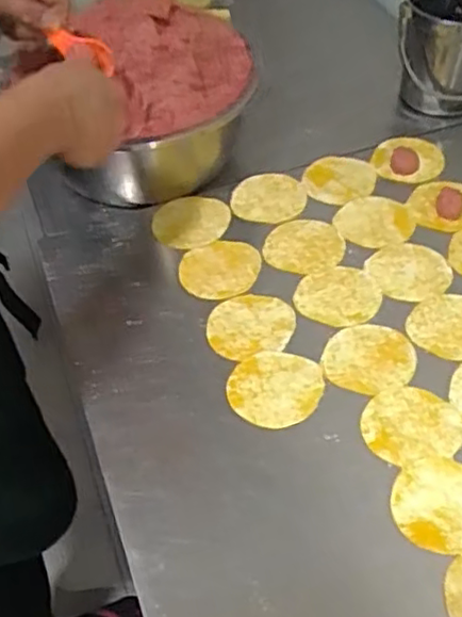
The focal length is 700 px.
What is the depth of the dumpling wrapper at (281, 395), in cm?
64.0
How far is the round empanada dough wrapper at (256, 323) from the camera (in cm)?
69.0
